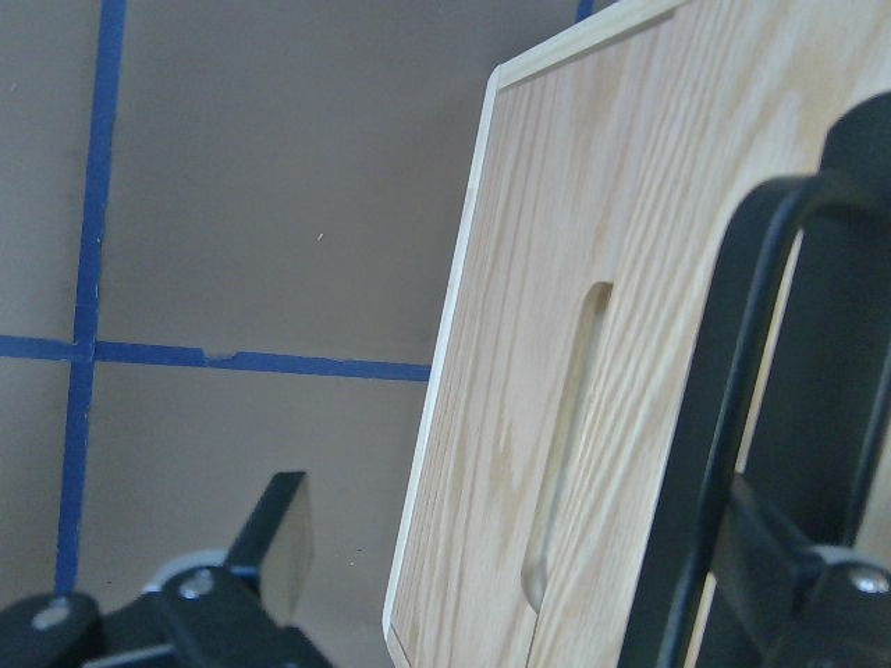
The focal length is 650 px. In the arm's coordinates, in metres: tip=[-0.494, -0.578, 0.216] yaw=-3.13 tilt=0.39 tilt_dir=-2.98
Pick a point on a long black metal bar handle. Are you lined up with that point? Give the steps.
Long black metal bar handle: at (781, 208)
Where the gripper would land: (340, 348)
Gap right in the picture ≈ 0.038 m
Gap up in the picture ≈ 0.066 m
Picture right, in the arm's axes = (cos(yaw), sin(yaw)) = (cos(-3.13), sin(-3.13)) = (-1.000, -0.012)
Picture up, in the arm's axes = (-sin(yaw), cos(yaw)) = (0.012, -1.000)
Move = gap right · picture right + gap up · picture up = 0.038 · (-1.000, -0.012) + 0.066 · (0.012, -1.000) = (-0.037, -0.066) m
Goal = tip + move = (-0.494, -0.578) + (-0.037, -0.066) = (-0.531, -0.644) m
Length of the move = √((-0.037)² + (-0.066)²) = 0.076 m
Lined up (within 0.02 m)? 0.076 ≥ 0.02, so no
